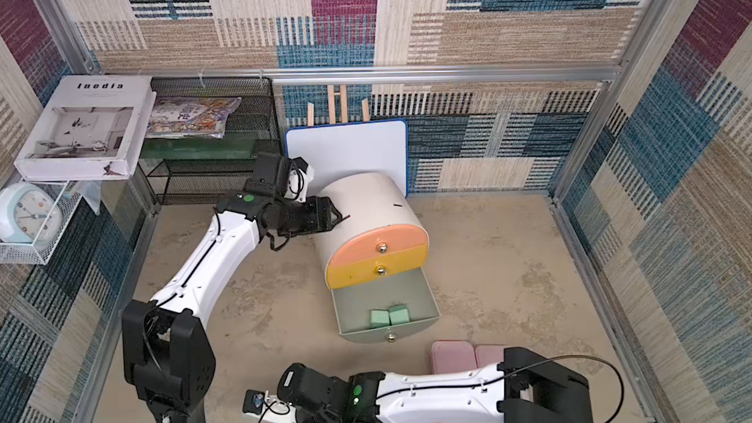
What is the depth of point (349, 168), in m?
1.098
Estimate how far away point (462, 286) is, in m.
1.036
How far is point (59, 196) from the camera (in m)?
0.707
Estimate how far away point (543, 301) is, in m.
1.013
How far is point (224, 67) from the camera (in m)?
0.951
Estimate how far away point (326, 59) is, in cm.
94.9
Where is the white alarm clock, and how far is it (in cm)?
(21, 212), 65.8 cm
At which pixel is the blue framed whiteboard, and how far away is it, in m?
(380, 147), 1.069 m
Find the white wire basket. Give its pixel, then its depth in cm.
(28, 219), 66.6 cm
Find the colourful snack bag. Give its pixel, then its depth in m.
(196, 116), 0.853 m
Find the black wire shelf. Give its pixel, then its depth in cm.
(207, 138), 83.1 cm
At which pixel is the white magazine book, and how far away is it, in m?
(91, 127), 0.764 m
